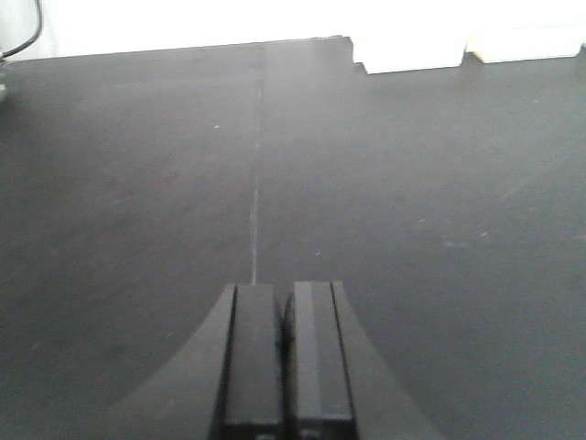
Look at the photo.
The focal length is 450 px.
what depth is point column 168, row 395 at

About 0.075 m from the camera.

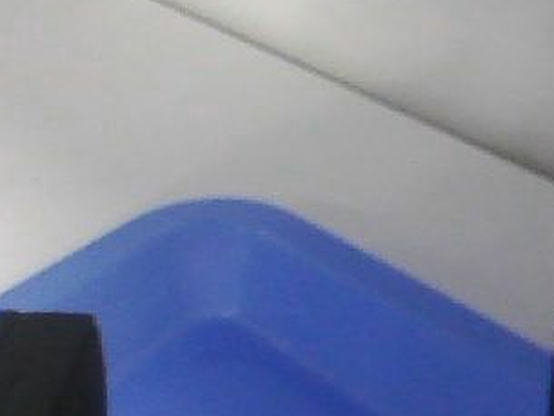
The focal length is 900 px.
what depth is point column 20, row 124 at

About 0.403 m from the camera.

